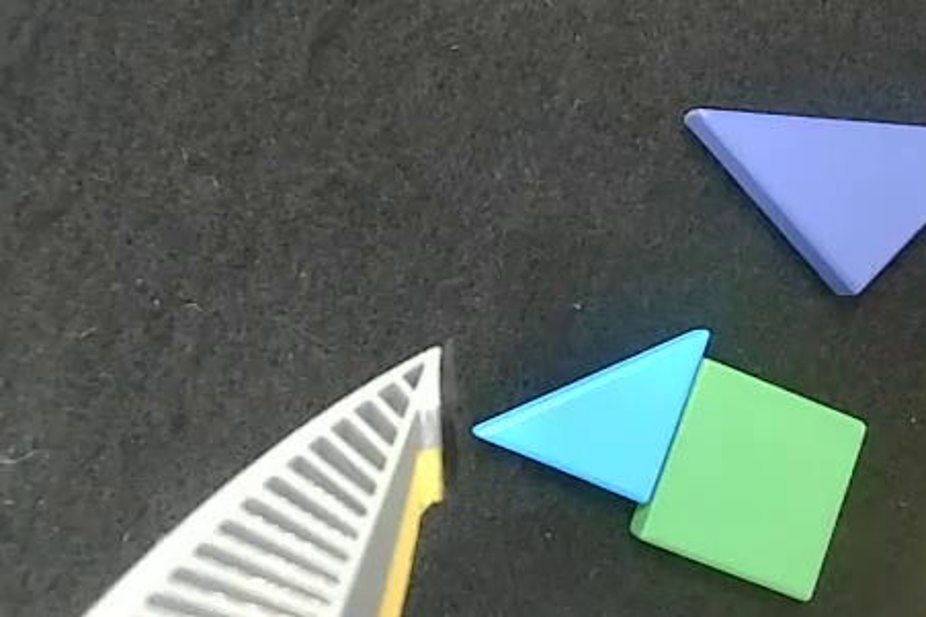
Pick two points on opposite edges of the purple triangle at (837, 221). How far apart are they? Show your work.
Actual size ≈ 3.3 cm
Endpoints: (832, 289), (845, 120)
Apparent size = √((845 − 832)² + (289 − 120)²) = 169 px
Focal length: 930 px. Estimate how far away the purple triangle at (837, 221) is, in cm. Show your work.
Distance = focal length × actual size / apparent size = 930 × 3.3 / 169 = 18.2 cm
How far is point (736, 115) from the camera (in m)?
0.177
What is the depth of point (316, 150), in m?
0.170
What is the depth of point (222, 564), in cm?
9.3
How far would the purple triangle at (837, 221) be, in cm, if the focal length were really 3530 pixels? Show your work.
Distance = focal length × actual size / apparent size = 3530 × 3.3 / 169 = 68.9 cm
